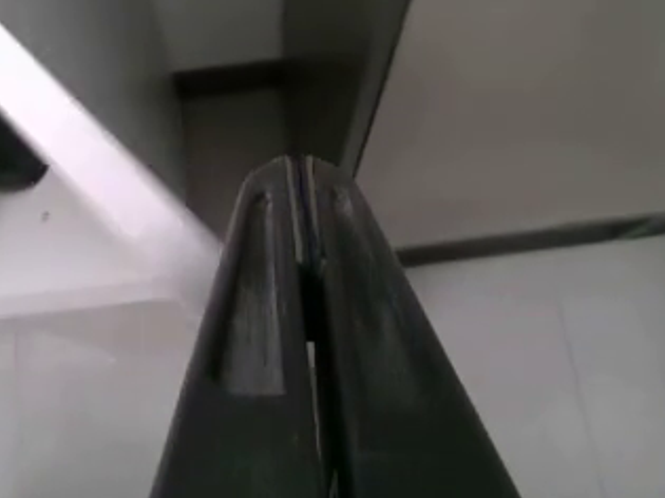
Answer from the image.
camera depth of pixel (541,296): 103 cm.
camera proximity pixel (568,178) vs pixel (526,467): Pixel (568,178).
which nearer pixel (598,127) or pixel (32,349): Pixel (598,127).
